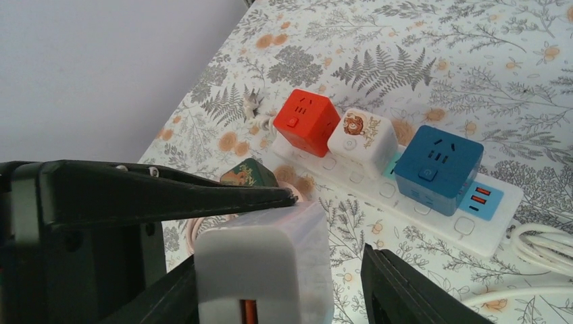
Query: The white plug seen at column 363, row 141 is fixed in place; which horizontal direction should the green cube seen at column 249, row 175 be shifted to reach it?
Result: Right
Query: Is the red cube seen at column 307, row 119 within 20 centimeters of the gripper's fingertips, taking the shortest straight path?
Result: No
